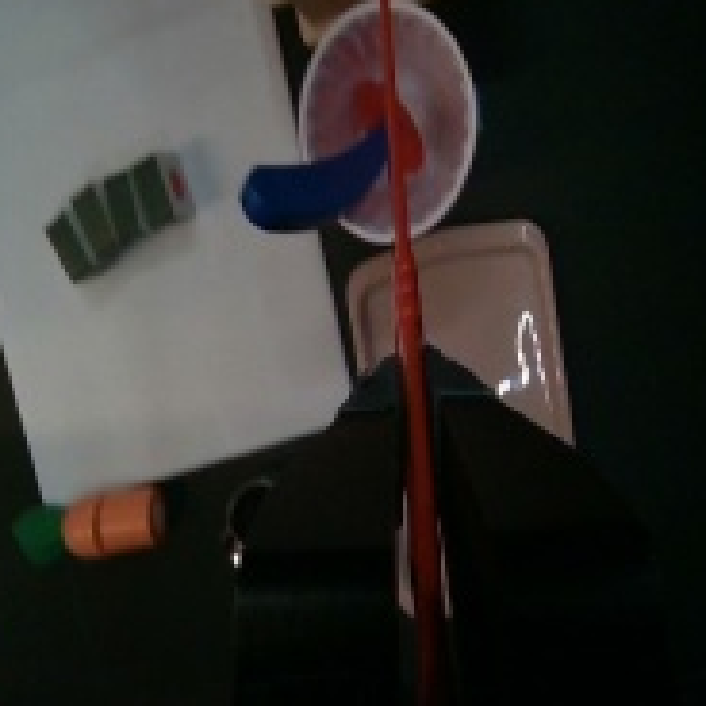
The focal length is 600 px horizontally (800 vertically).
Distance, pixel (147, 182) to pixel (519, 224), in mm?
268

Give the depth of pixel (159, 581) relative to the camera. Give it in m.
0.519

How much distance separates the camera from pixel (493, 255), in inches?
17.3

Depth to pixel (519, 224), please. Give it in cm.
43.0

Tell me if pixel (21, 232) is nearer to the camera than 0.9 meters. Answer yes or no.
Yes.

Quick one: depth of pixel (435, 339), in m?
0.456

